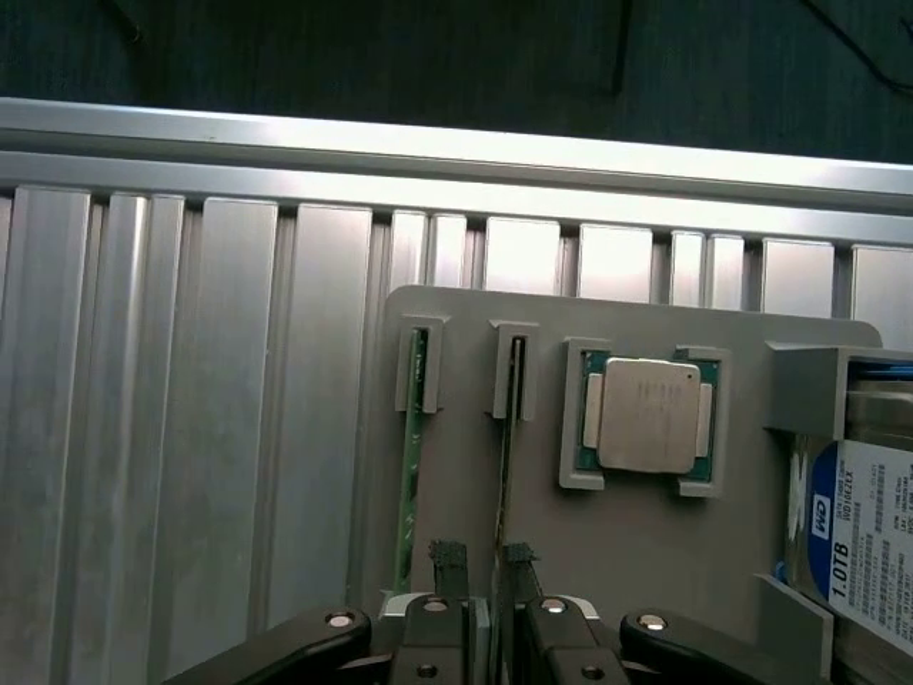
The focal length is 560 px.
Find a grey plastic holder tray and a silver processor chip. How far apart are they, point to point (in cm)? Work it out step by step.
Grey plastic holder tray: pixel (632, 543), depth ≈ 22.6 cm
Silver processor chip: pixel (651, 398), depth ≈ 21.5 cm
Gap in the image plane ≈ 5.9 cm
Depth gap = 22.6 − 21.5 = 1.1 cm
Distance = √(gap in the image plane² + depth gap²) = √(5.9² + 1.1²) = 6.0 cm
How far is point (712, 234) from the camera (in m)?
0.241
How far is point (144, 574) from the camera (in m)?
0.229
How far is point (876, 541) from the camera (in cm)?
17.7
